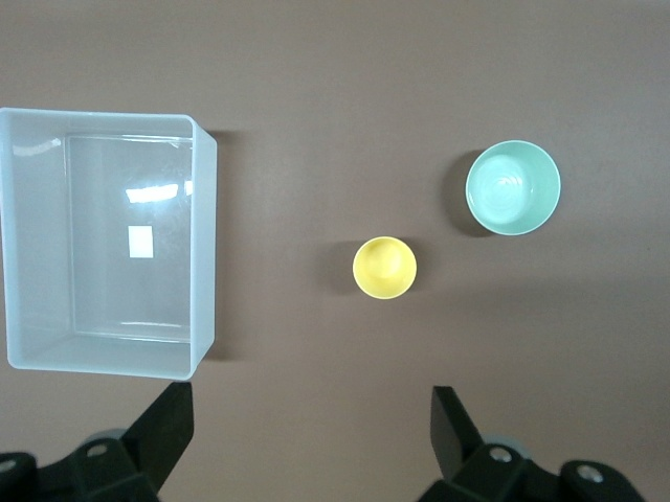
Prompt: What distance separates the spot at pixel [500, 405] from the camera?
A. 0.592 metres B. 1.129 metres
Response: A. 0.592 metres

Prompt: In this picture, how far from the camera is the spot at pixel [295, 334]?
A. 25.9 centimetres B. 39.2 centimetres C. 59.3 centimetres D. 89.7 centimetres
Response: C. 59.3 centimetres

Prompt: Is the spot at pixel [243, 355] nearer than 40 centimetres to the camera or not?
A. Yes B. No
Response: B. No

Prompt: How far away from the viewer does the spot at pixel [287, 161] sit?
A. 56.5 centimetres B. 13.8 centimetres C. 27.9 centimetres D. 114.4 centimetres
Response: A. 56.5 centimetres

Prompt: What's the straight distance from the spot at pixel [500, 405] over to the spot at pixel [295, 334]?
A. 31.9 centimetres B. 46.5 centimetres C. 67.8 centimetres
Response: A. 31.9 centimetres

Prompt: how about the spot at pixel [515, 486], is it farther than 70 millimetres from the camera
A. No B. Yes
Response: B. Yes

